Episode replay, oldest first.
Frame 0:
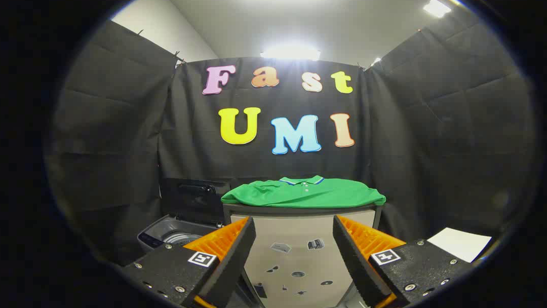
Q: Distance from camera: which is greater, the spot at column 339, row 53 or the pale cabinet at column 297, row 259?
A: The spot at column 339, row 53
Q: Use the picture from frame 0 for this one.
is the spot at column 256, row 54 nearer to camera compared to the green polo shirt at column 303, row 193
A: No
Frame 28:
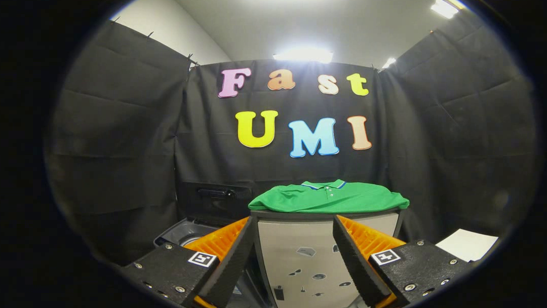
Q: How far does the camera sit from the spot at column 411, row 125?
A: About 798 mm
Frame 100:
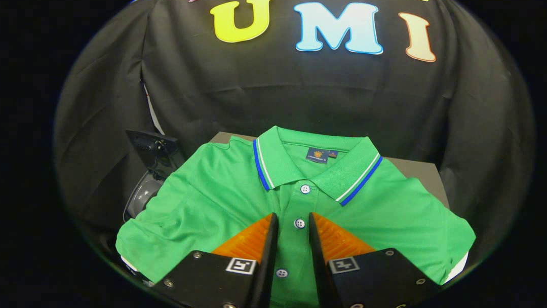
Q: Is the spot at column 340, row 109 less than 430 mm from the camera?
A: No
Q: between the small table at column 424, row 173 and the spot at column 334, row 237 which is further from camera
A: The small table at column 424, row 173
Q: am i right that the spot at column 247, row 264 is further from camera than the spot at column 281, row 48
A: No
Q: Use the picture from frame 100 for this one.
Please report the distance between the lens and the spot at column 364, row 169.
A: About 159 mm
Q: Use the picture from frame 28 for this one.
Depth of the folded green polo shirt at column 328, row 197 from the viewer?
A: About 401 mm
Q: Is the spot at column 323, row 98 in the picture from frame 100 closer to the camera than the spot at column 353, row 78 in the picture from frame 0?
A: Yes
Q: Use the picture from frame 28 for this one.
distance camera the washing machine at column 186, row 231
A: About 572 mm
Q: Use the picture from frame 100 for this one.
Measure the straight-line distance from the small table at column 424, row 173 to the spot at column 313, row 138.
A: About 170 mm
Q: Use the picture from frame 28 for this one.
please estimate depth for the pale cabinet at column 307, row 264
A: About 339 mm
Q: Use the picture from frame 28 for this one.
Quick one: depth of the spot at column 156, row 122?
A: About 947 mm
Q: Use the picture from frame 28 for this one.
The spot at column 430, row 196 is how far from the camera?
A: About 611 mm
